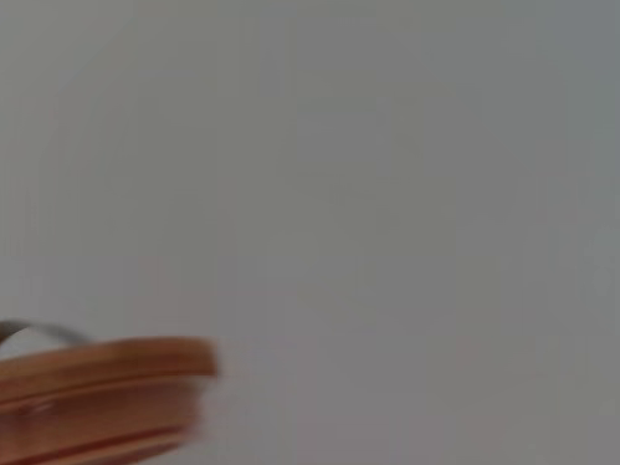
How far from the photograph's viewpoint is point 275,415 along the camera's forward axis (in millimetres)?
363

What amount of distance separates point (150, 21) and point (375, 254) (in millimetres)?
163

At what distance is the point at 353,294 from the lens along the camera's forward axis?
1.159 ft

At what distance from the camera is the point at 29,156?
1.310ft

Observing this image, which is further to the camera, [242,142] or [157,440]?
[242,142]

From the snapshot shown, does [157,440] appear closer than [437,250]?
Yes

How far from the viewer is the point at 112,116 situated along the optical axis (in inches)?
15.22

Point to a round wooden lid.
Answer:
(47, 417)

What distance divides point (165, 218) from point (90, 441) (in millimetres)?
156

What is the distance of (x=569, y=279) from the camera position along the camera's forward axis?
32.8 centimetres

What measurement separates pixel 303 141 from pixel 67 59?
13.6 cm

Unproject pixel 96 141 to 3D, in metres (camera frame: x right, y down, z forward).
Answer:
(-0.110, -0.047, 0.389)

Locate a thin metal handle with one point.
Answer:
(5, 336)

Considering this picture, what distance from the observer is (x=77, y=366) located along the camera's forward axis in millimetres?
237

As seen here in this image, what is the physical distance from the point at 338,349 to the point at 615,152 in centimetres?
15.0

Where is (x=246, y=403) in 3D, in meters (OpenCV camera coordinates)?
(-0.031, 0.083, 0.365)

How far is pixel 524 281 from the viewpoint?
33.3 centimetres

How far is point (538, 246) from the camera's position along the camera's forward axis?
33.2 centimetres

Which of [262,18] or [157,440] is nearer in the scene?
[157,440]
